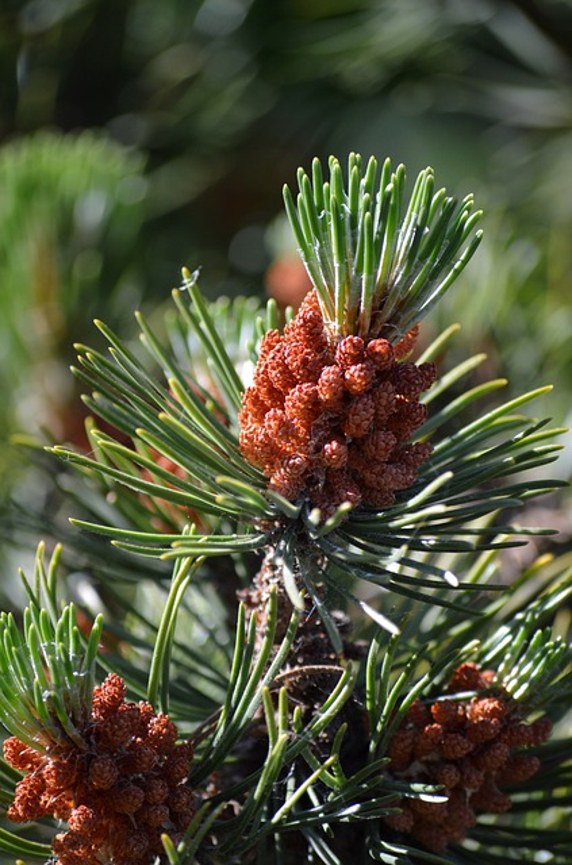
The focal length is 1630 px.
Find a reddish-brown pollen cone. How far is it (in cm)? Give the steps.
Pixel: (334, 415)
Edge pixels: (269, 331), (394, 499)
Size in the image = √((394 − 269)² + (499 − 331)²) = 209 px
Real size ≈ 3.5 cm
Depth = focal length × real size / size in the image = 1630 × 3.5 / 209 = 27.3 cm
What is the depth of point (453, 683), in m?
0.297
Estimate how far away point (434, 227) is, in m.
0.271
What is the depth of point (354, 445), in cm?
27.6
